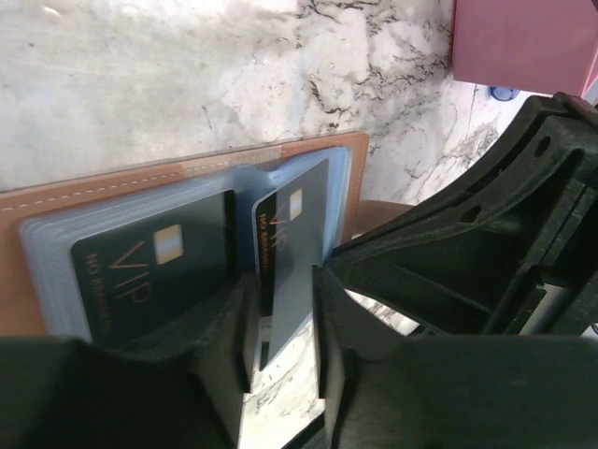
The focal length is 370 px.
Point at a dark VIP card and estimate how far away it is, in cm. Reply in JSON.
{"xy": [144, 270], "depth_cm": 10.4}
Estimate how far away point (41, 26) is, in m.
0.079
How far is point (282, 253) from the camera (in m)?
0.147
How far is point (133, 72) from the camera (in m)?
0.096
